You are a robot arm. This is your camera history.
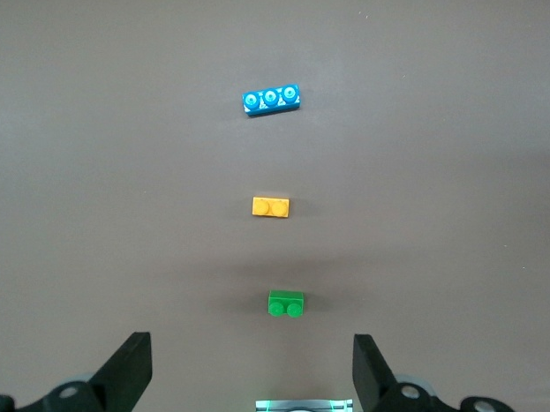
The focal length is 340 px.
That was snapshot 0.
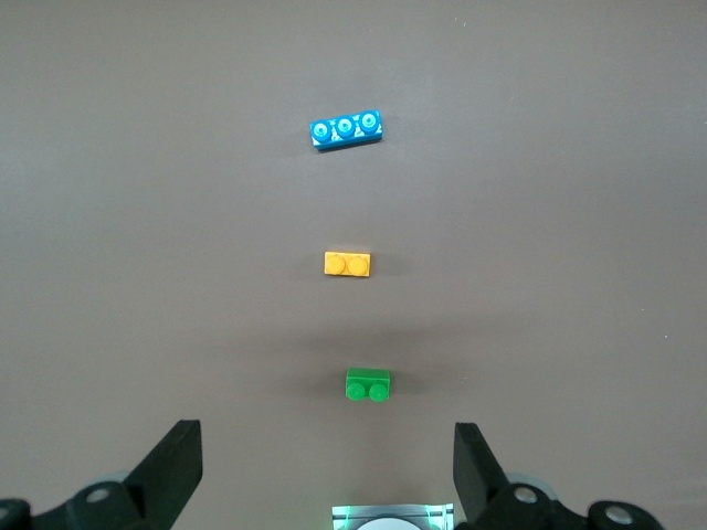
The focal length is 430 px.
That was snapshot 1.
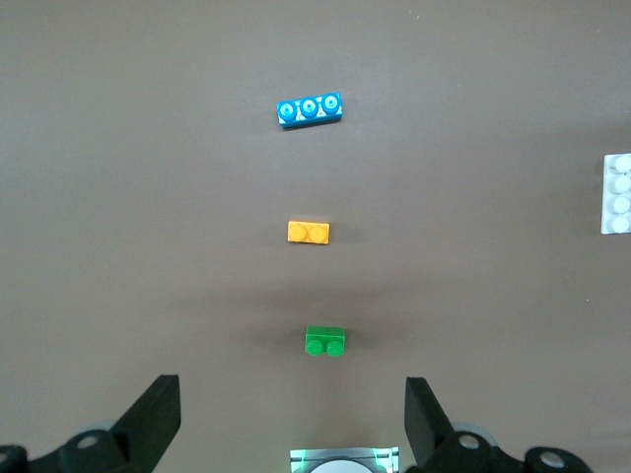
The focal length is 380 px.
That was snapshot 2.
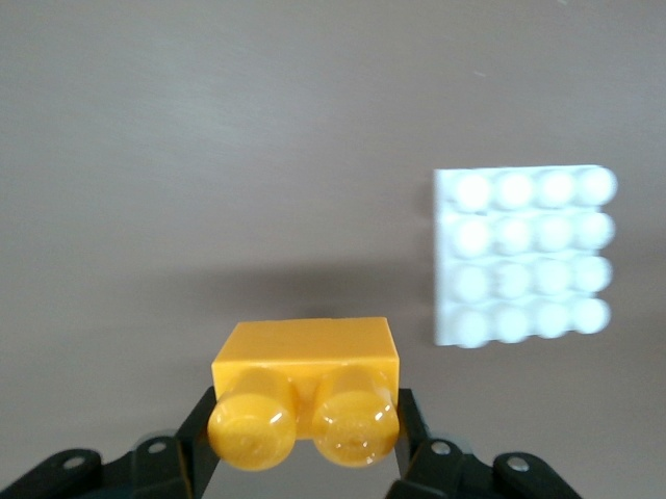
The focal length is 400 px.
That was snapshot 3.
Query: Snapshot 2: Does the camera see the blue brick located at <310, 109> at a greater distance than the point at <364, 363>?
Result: No
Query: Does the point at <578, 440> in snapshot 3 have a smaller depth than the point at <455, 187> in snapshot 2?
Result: Yes
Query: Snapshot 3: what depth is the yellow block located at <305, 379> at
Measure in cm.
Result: 14 centimeters
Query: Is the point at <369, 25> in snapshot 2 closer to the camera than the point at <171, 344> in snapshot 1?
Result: Yes
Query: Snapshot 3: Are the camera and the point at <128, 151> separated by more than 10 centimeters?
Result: Yes
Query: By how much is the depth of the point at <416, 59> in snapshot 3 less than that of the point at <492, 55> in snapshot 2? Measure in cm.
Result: 31 centimeters
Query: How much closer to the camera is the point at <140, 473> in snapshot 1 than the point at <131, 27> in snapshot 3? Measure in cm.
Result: 12 centimeters
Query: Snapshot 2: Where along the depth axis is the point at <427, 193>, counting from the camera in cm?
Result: 61 centimeters
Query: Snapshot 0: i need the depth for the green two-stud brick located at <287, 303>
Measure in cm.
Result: 61 centimeters
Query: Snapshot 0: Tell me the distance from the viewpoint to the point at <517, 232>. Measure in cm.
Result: 62 centimeters
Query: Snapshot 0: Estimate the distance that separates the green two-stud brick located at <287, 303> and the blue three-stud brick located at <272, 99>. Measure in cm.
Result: 36 centimeters
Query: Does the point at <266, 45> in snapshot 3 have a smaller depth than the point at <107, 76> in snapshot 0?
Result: Yes
